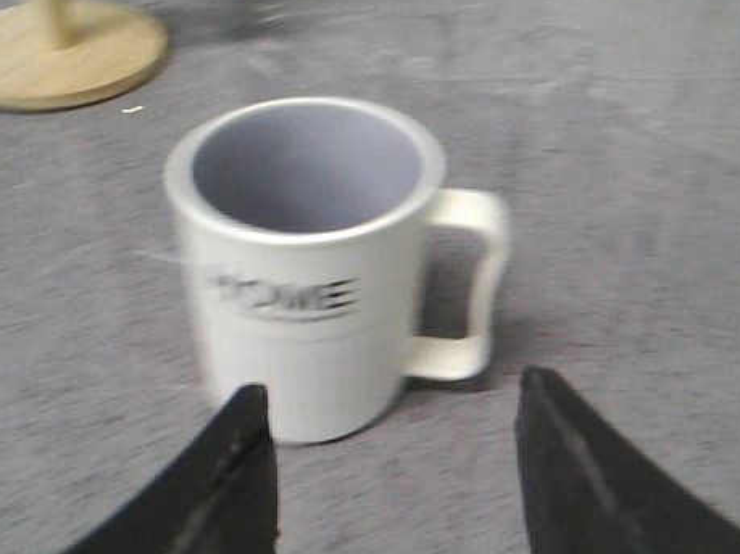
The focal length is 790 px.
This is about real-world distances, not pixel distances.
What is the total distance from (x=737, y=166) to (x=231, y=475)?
1.361 ft

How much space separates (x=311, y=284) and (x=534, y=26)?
15.99 inches

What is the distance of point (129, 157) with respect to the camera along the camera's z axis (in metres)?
0.429

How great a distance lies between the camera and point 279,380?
263 millimetres

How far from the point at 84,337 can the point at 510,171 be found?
23.0cm

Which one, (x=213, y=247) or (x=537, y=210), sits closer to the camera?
(x=213, y=247)

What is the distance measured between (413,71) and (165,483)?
454 mm

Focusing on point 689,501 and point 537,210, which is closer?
point 689,501

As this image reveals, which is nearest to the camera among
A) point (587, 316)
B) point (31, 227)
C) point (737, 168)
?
point (587, 316)

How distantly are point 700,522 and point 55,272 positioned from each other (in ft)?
1.082

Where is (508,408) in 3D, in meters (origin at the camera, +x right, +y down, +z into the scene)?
(0.052, 0.049, 0.304)

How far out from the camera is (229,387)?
0.913 feet

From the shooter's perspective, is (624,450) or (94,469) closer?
(624,450)

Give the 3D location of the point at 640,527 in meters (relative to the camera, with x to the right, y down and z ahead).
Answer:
(0.025, 0.023, 0.075)

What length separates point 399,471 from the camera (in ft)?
0.930

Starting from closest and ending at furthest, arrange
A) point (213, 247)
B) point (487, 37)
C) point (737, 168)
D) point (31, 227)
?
point (213, 247) < point (31, 227) < point (737, 168) < point (487, 37)

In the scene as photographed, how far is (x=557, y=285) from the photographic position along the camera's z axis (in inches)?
14.07

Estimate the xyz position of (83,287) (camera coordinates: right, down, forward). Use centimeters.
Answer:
(-12.5, 0.4, 35.0)

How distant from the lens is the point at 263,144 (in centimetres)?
27.8

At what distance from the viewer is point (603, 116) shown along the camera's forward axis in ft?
1.549

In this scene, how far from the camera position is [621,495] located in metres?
0.081

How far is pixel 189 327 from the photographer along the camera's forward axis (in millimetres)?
334

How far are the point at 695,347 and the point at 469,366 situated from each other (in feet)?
0.335
